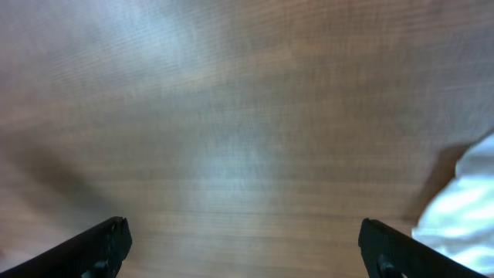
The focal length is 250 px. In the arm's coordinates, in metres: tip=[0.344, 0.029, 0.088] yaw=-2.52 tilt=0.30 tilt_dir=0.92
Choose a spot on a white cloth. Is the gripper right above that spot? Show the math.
White cloth: pixel (453, 228)
Spot straight below the gripper: (285, 121)
Error right in the picture ≈ 0.128 m
Error up in the picture ≈ -0.066 m
Picture right, in the arm's axes = (cos(yaw), sin(yaw)) = (cos(-2.52), sin(-2.52)) = (-0.813, -0.582)
Picture up, in the arm's axes = (-sin(yaw), cos(yaw)) = (0.582, -0.813)
Move = error right × picture right + error up × picture up = 0.128 × (-0.813, -0.582) + (-0.066) × (0.582, -0.813) = (-0.142, -0.021) m
New position = tip + move = (0.344, 0.029) + (-0.142, -0.021) = (0.202, 0.008) m
Length of the move = √((-0.142)² + (-0.021)²) = 0.144 m
Lined up (within 0.02 m)? 0.144 ≥ 0.02, so no
